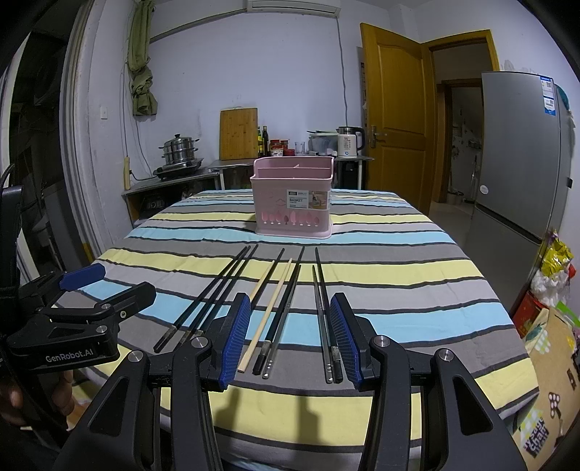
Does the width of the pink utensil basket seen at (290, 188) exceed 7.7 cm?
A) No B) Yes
B) Yes
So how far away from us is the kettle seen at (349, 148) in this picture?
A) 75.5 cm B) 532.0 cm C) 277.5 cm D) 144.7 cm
D) 144.7 cm
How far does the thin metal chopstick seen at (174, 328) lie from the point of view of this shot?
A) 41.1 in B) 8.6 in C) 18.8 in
B) 8.6 in
